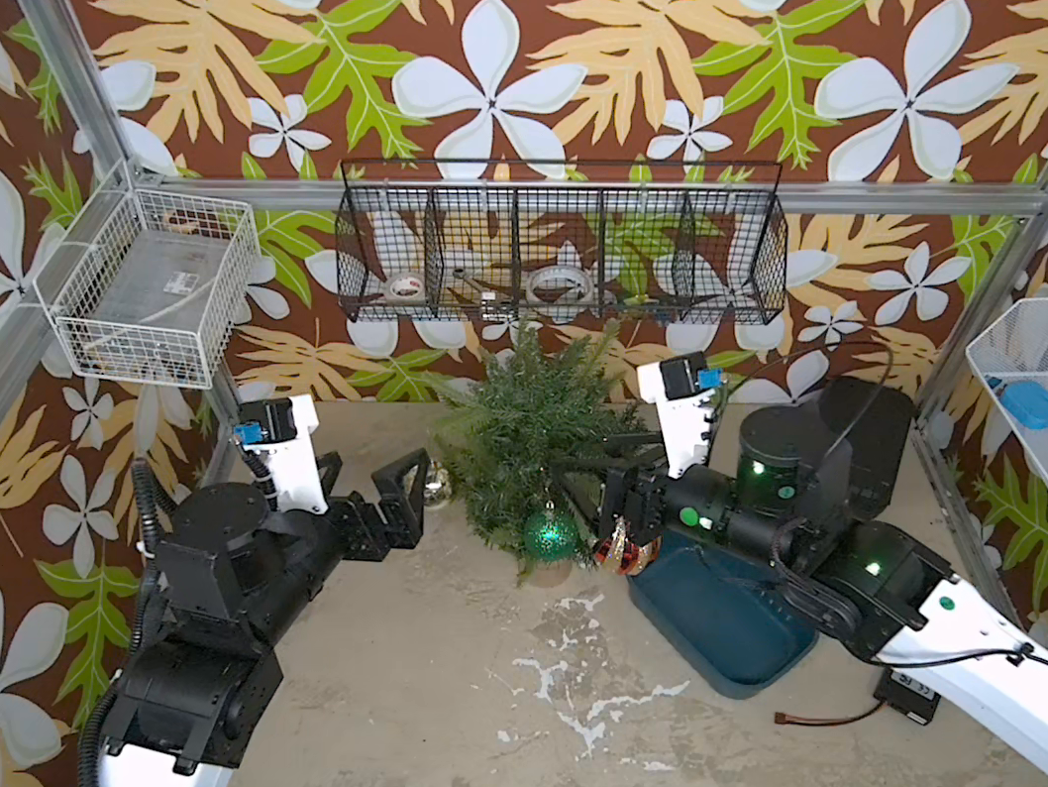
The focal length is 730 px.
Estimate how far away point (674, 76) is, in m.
0.85
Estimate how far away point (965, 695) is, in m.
0.46
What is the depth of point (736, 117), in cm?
88.6
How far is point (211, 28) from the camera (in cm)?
81.2
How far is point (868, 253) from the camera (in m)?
1.04
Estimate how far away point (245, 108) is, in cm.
88.5
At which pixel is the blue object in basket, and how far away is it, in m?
(1032, 403), 0.877 m
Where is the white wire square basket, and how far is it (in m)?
(154, 285), 0.875 m
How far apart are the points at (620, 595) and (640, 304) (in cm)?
39.7
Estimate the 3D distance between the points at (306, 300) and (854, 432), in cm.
88.0
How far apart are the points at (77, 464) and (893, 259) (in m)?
1.12
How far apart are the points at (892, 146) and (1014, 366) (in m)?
0.38
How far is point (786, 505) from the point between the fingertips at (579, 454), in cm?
20.6
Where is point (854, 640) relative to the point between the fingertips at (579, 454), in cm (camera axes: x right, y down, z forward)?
17.9, 13.2, -15.0
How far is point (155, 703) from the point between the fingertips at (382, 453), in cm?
27.5
